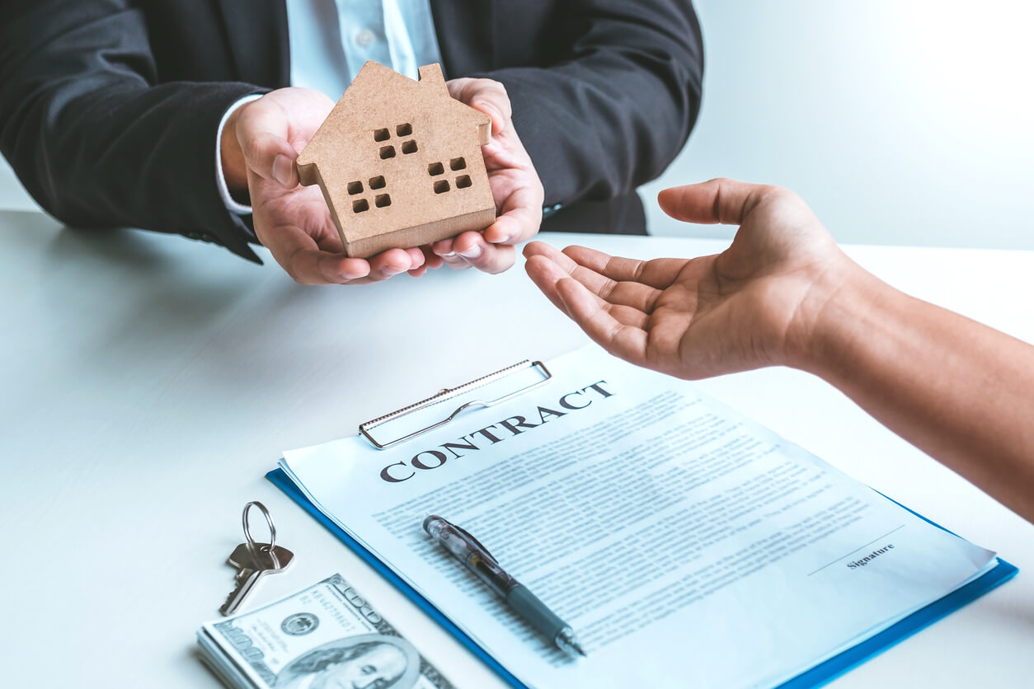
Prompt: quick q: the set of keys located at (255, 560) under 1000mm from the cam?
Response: yes

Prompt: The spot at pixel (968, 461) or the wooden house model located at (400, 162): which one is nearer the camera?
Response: spot at pixel (968, 461)

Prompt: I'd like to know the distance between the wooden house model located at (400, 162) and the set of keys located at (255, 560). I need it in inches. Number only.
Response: 11.2

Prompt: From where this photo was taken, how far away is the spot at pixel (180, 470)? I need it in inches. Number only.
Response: 31.8

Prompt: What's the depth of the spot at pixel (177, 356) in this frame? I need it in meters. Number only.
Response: 0.946

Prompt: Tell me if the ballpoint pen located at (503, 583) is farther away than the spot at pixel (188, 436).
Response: no

